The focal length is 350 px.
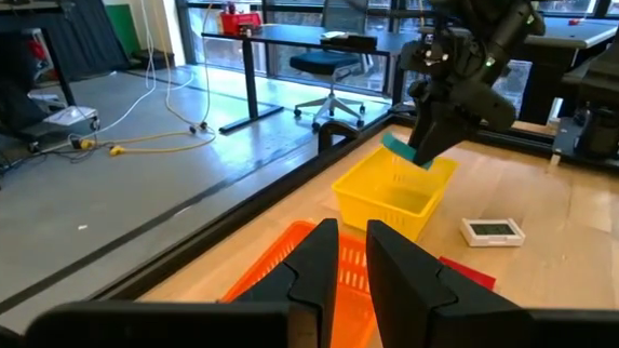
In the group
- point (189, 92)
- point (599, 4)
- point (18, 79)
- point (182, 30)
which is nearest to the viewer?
point (599, 4)

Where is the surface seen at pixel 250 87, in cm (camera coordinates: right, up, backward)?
(-51.7, 75.9, -306.2)

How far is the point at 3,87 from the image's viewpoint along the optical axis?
8.500ft

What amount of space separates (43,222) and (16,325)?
0.73 meters

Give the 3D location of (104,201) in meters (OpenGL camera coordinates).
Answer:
(-1.197, -0.161, -2.055)

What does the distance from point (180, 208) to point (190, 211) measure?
76mm

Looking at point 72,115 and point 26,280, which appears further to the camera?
point 72,115

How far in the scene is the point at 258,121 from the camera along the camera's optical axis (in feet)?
10.37

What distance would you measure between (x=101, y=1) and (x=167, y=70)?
1040mm

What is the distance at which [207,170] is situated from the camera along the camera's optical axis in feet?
7.77

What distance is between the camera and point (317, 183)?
21.15 inches

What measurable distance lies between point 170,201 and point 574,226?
6.481ft

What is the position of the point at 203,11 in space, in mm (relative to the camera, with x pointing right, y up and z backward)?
(-1318, 2028, -4361)

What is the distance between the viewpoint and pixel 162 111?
3391mm

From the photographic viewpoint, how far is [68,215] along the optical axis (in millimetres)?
1942

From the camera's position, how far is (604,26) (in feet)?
3.39

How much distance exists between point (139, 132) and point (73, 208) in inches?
42.40

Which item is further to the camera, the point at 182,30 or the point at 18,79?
the point at 182,30

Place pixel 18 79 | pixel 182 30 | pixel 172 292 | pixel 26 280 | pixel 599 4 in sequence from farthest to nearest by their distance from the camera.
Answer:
pixel 182 30
pixel 18 79
pixel 599 4
pixel 26 280
pixel 172 292

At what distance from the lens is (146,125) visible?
3.05 metres

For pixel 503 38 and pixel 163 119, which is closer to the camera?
pixel 503 38

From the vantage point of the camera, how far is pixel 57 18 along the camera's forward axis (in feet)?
8.68

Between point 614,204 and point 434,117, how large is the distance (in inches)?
12.24
